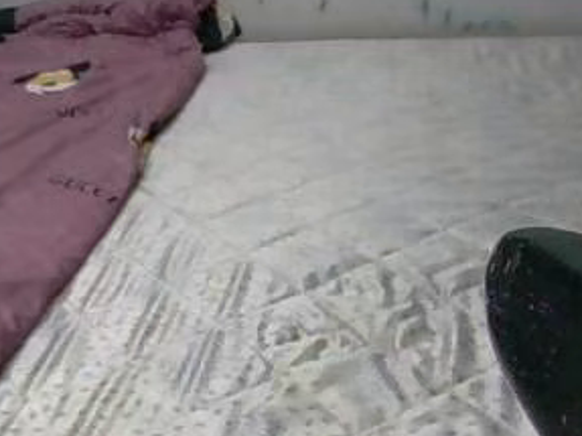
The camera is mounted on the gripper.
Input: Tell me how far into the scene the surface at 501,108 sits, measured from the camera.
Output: 1.173 metres
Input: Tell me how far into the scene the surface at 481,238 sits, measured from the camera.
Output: 0.866 metres
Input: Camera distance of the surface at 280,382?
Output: 0.678 metres
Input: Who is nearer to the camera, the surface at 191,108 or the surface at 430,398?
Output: the surface at 430,398
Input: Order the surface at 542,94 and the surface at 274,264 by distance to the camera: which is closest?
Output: the surface at 274,264
